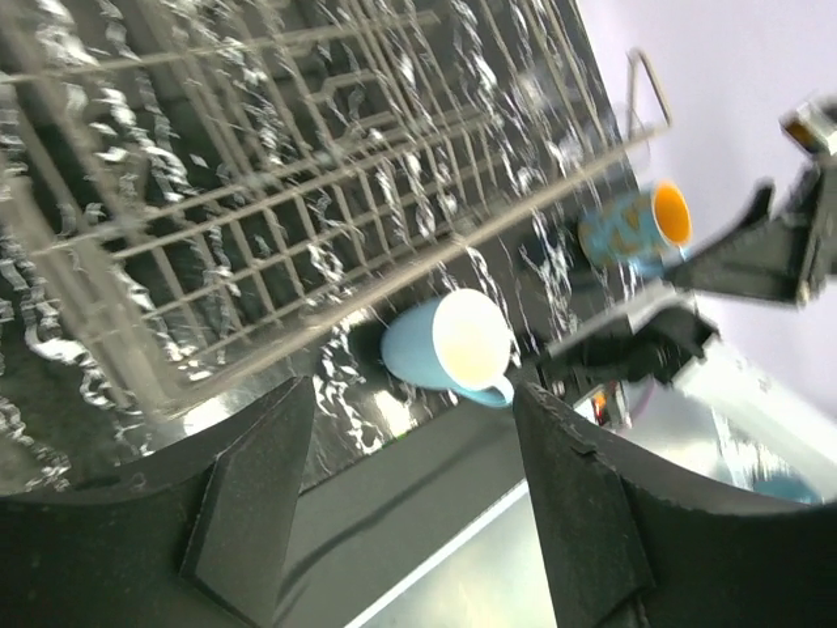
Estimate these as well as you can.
Query: How far back from the lens is the mug @ <466, 343>?
Result: 46.6 cm
Query: How wide is the mug @ <466, 343> where the fingers would close on it?
Result: 10.9 cm
Query: Measure how far the mug @ <466, 343> and the handle @ <498, 395> are from each other.
Result: 5.8 cm
